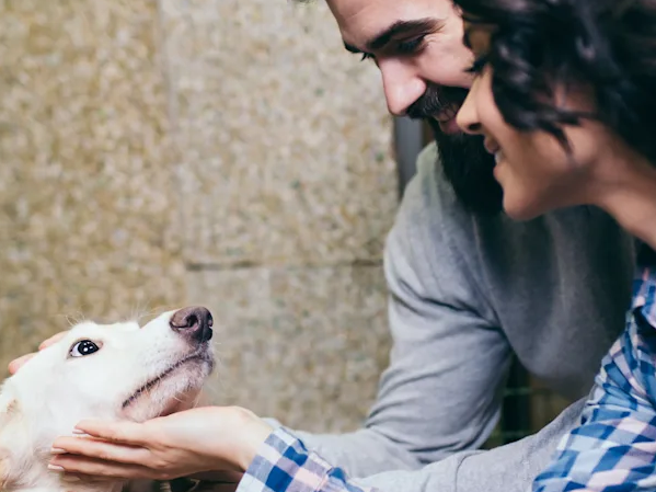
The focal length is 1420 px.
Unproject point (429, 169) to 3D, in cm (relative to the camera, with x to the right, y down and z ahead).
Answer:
(15, -11, 205)

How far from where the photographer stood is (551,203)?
1336mm

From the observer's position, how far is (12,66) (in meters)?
2.75

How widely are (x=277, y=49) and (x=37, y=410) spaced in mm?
980

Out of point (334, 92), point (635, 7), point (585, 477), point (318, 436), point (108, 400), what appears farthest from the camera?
point (334, 92)

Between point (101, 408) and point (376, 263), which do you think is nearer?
point (101, 408)

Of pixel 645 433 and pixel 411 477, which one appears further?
pixel 411 477

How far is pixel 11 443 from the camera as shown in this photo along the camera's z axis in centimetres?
174

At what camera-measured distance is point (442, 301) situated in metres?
2.01

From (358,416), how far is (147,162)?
2.02 ft

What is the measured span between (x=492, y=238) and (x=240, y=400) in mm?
780

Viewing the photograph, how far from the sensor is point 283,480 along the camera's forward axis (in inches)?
51.2

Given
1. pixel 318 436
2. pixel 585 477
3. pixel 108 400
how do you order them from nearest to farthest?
pixel 585 477 → pixel 108 400 → pixel 318 436

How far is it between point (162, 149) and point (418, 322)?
808 millimetres

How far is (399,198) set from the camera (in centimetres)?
246

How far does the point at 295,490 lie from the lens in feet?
4.26

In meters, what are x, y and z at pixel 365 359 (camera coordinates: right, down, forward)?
(0.07, 0.20, 2.50)

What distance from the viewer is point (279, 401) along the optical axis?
8.36ft

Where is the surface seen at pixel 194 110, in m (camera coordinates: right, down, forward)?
(-0.24, -0.25, 2.59)

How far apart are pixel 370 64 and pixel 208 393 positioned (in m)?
0.65

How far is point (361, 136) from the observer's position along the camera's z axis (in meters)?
2.48

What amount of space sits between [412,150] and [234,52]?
37cm

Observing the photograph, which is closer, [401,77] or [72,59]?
[401,77]
